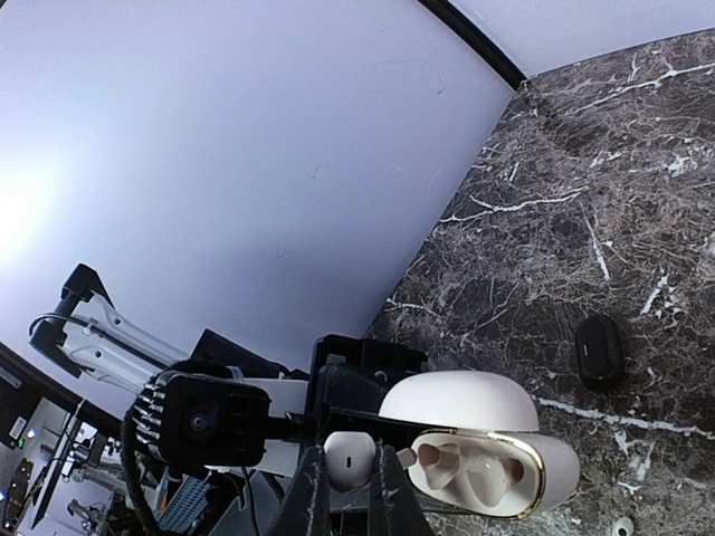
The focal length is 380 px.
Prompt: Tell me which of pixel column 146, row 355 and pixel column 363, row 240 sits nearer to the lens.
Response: pixel column 146, row 355

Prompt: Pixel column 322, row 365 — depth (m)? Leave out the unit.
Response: 0.189

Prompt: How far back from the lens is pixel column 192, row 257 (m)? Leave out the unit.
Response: 0.593

